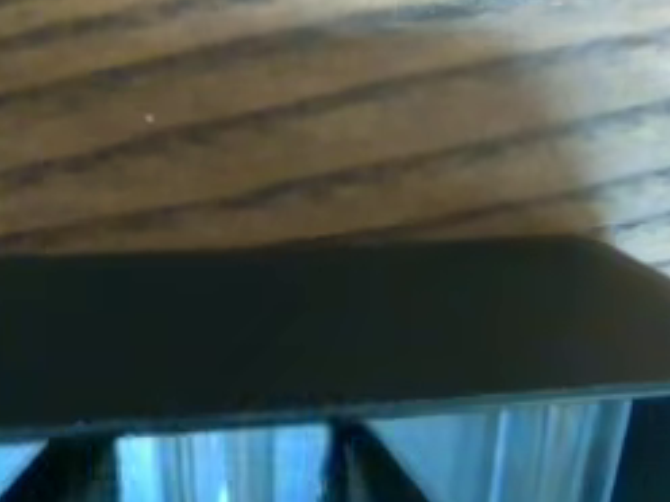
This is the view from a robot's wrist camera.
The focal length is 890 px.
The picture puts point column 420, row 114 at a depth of 112 millimetres.
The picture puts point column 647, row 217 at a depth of 127 millimetres.
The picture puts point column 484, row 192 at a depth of 120 millimetres.
